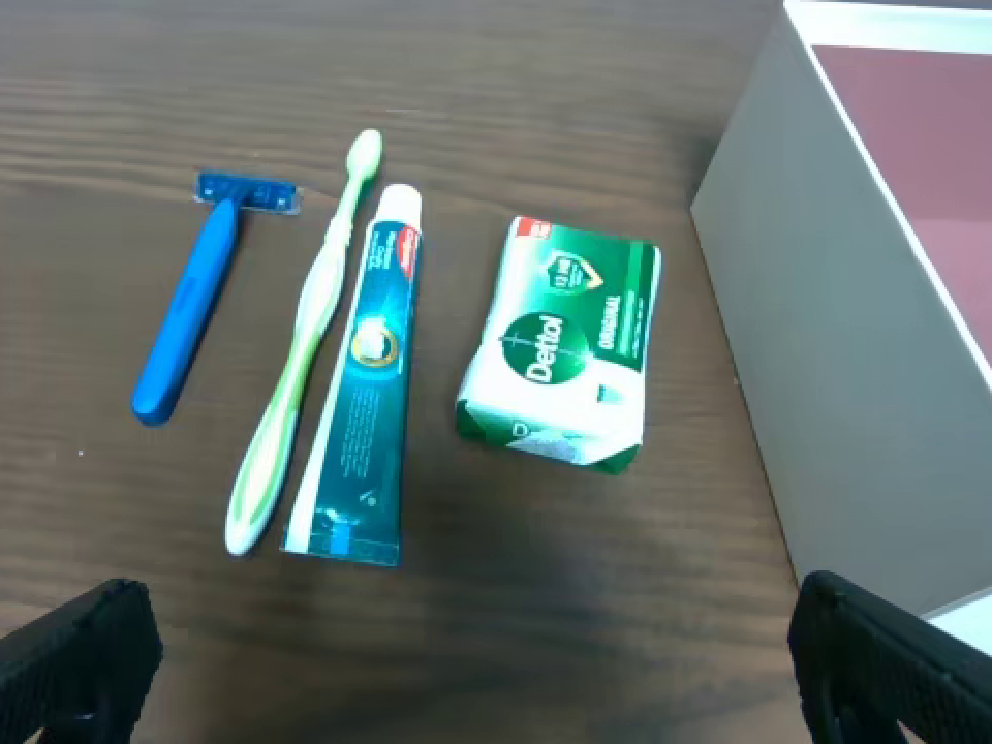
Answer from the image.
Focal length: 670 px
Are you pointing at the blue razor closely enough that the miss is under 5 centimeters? no
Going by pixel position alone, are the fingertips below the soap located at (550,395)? Yes.
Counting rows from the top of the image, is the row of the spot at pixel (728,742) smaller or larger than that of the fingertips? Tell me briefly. The row number is larger for the spot at pixel (728,742).
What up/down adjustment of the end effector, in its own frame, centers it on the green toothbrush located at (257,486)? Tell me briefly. You'd move 4.7 centimeters down.
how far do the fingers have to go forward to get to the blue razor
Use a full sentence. The fingertips would come level with the blue razor after a forward move of 20.7 centimeters.
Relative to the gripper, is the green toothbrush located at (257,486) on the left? yes
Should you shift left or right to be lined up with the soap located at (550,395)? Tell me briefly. The soap located at (550,395) lies to the gripper's right.
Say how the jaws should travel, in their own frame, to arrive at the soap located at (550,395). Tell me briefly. Move 2.9 centimeters right, 2.3 centimeters down and 10.9 centimeters forward.
